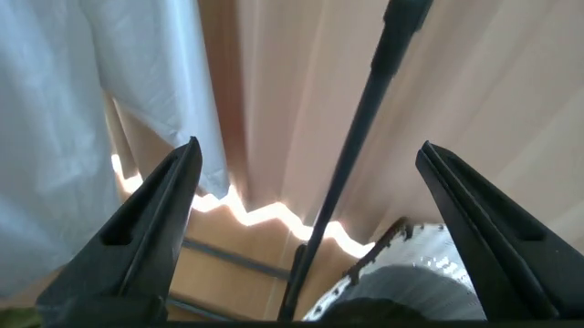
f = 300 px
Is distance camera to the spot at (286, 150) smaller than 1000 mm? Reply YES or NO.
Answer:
YES.
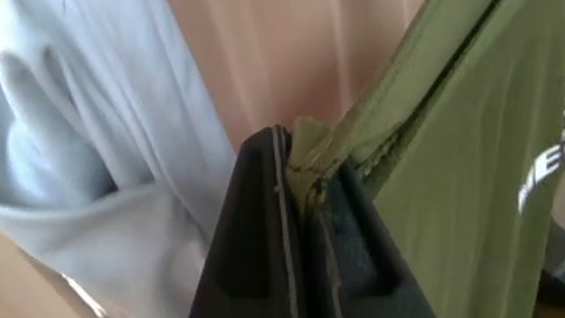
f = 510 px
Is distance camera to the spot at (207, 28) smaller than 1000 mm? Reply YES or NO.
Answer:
YES.
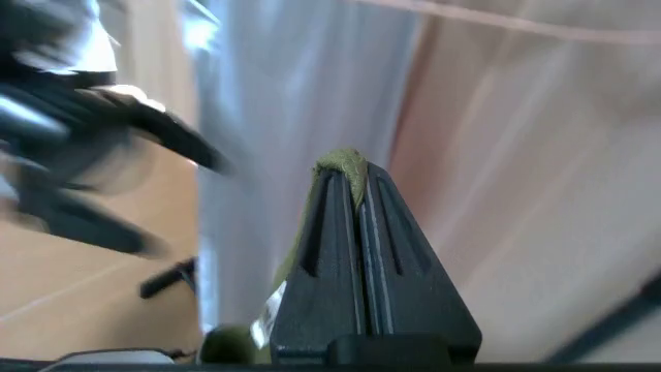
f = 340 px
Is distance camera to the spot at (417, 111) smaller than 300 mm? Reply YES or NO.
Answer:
NO.
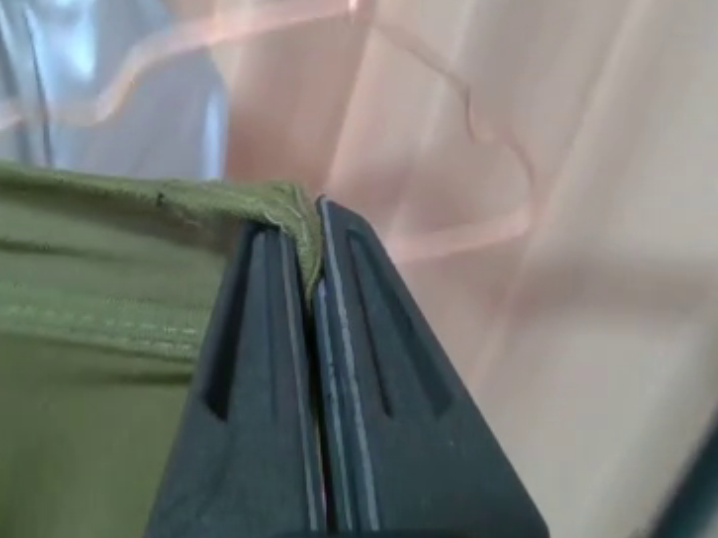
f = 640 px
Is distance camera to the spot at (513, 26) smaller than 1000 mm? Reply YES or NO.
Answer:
YES.
